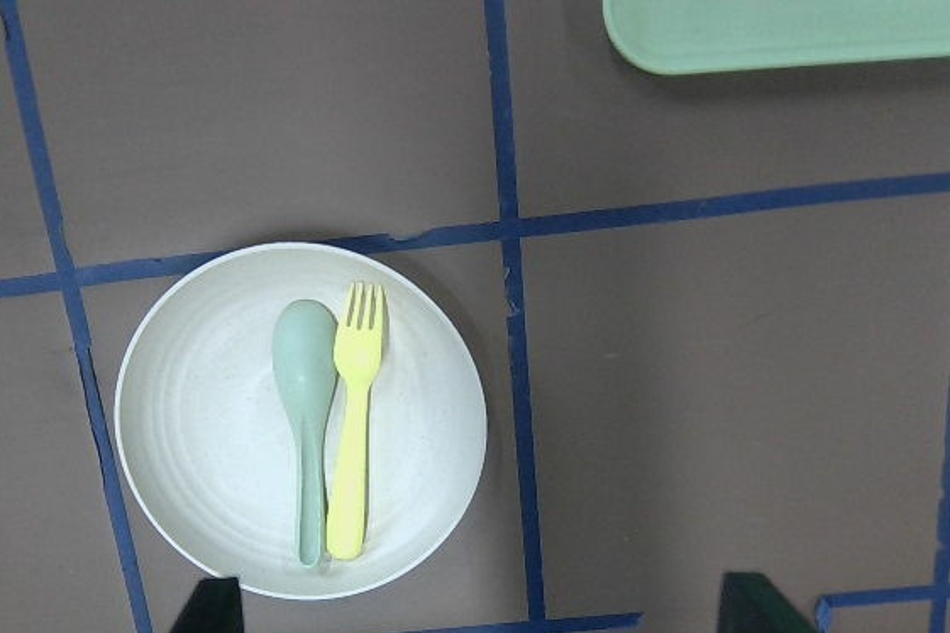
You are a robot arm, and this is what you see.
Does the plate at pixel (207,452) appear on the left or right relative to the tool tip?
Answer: left
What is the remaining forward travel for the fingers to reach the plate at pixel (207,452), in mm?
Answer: about 287 mm
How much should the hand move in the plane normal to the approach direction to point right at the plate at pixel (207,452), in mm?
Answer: left: 141 mm, down: 50 mm
